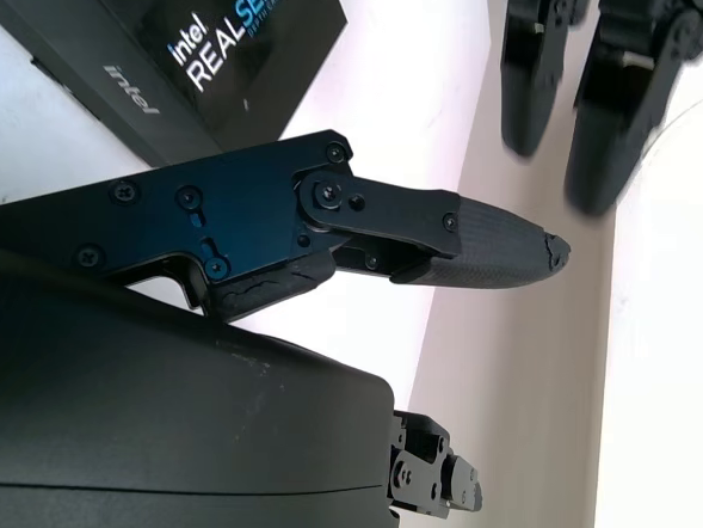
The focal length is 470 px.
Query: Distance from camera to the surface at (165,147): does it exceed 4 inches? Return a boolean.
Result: true
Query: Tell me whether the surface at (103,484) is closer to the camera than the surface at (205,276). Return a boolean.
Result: true
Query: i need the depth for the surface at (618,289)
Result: 19.7 inches
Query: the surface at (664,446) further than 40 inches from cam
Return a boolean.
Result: false
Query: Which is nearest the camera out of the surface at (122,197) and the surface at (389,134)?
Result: the surface at (122,197)
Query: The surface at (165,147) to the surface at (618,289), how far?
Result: 19.1 inches
